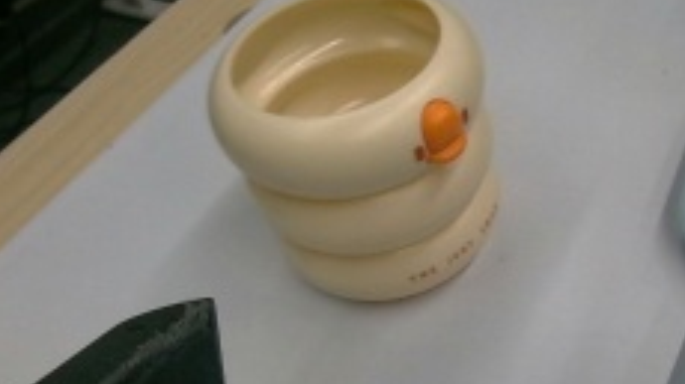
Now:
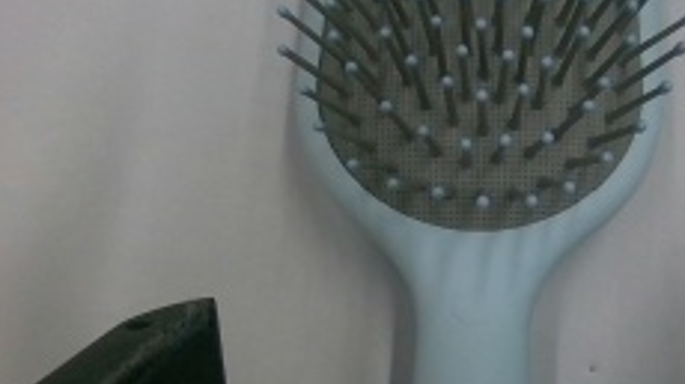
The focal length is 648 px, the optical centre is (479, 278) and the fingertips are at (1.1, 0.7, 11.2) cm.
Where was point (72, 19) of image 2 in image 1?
[573, 150]
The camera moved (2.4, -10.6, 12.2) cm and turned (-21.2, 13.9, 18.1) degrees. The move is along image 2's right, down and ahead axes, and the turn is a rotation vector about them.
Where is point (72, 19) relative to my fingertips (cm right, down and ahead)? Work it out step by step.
In image 1: (573, 150)
Lens distortion: small
Corrected for the turn = (573, 150) rotated by (21.2, -13.9, -18.1) degrees = (323, -132)
Disparity in x = 323 - 72 = 251 px
Pixels from centre = 323 - 479 = -156 px
Depth = (focal length * move right - pixels from centre * move ahead) / disparity = (648 * 2.4 - (-156) * 12.2) / 251 = (1555.2 - (-1903.2)) / 251 = 3458.4 / 251 = 13.8 cm
Right of the camera: about -8.8 cm
Down from the camera: about -5.6 cm
From the fingertips = (right, down, depth) - fingertips = (-8.8, -5.6, 13.8) - (1.1, 0.7, 11.2) = (-9.9, -6.3, 2.6) cm
If I closed now, would that point be between the fingertips? no
